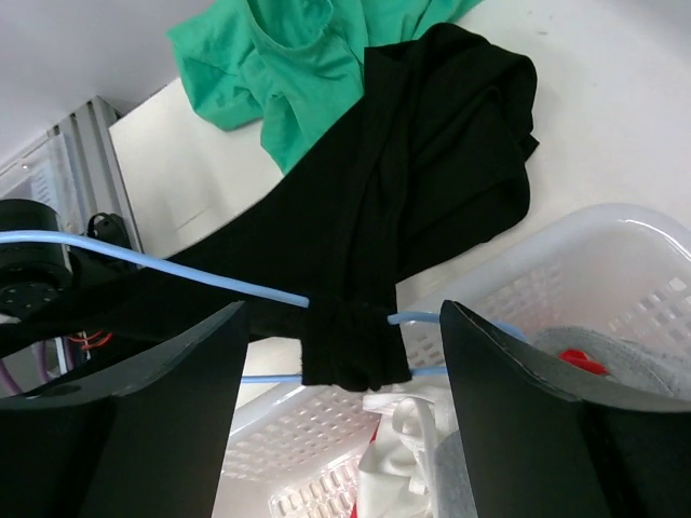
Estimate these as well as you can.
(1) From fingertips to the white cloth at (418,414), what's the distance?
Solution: 103 mm
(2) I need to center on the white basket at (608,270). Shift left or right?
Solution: Right
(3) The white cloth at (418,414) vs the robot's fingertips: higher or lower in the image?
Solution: Lower
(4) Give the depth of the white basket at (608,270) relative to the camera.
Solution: 234 mm
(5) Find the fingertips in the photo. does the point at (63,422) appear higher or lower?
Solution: Lower
